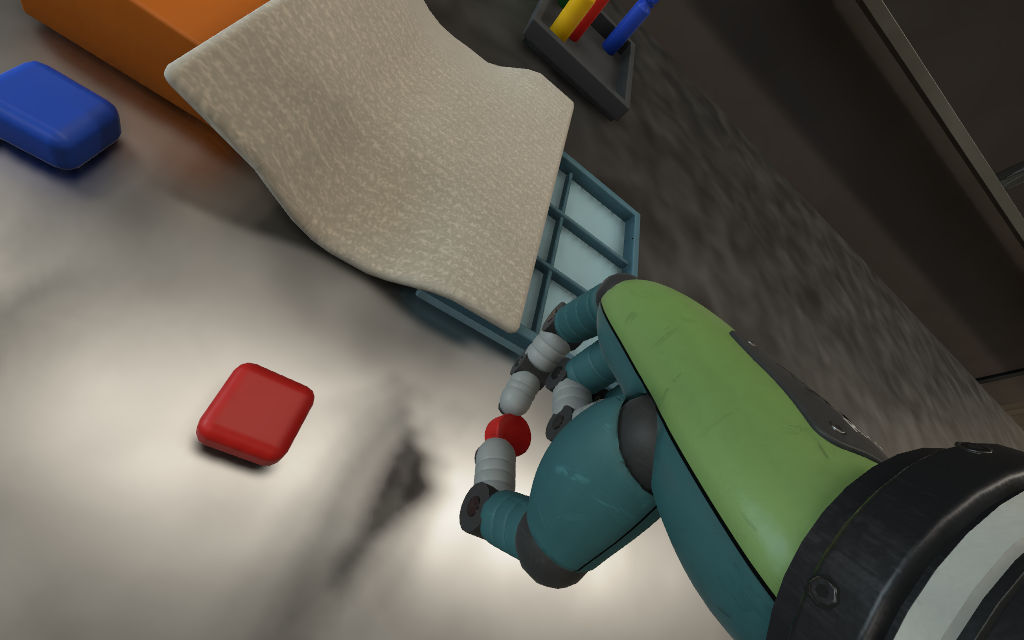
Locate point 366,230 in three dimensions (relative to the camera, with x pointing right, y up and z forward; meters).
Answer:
(-0.082, 0.051, 0.242)

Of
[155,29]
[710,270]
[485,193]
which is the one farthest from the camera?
[710,270]

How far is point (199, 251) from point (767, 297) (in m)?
0.640

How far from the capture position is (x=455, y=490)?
8.94 inches

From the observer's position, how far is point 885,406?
0.704m

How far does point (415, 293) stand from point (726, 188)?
61.5 centimetres

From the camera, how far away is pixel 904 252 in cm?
214.2

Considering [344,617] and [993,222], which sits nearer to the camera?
[344,617]

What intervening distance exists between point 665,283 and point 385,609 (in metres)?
0.376

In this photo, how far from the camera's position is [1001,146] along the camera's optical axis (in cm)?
169.2

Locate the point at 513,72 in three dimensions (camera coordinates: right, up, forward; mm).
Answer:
(1, 225, 390)

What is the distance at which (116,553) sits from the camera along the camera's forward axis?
0.487ft

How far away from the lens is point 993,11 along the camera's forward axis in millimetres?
1396

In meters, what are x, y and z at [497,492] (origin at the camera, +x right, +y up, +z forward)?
(-0.005, -0.058, 0.144)

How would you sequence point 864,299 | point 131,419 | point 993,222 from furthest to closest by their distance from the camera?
1. point 993,222
2. point 864,299
3. point 131,419

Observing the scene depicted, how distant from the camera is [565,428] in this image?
4.26 inches

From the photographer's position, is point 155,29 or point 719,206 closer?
point 155,29

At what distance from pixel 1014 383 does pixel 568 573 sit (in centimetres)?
408.7

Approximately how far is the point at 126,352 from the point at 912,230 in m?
2.820

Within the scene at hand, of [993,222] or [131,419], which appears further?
[993,222]

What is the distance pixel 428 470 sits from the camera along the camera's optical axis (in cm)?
22.3

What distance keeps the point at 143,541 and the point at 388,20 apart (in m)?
0.306

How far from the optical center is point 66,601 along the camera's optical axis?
0.138m
